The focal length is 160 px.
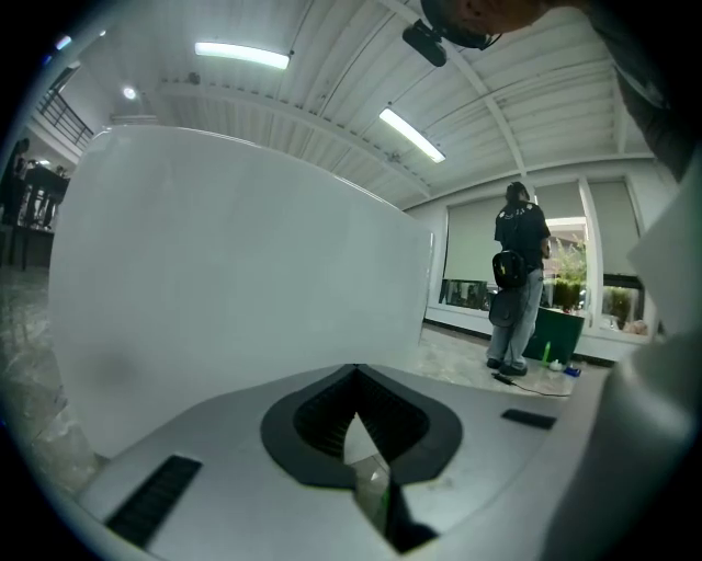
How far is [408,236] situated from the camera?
29.7 cm

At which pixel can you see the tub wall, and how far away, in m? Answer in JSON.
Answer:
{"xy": [231, 275], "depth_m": 0.165}

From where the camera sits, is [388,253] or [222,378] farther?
[388,253]

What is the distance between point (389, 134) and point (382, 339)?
3131 millimetres

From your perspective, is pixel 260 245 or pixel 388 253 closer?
pixel 260 245

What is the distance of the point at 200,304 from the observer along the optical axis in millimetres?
148

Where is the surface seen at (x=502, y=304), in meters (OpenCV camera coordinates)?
(1.098, 0.162, 0.973)

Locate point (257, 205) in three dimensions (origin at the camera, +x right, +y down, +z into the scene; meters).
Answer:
(-0.116, -0.093, 0.173)

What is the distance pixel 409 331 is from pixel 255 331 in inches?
10.57

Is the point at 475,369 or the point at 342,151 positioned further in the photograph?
the point at 342,151

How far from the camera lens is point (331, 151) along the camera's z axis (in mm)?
2745

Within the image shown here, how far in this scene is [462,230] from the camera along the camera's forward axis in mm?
2910

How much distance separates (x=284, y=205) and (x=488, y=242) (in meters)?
3.442

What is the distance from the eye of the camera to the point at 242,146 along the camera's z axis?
6.07 inches

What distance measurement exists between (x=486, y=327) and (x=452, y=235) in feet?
6.318

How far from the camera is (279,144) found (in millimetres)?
2601

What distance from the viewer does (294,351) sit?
0.204m

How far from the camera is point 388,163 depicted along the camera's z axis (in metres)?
2.637
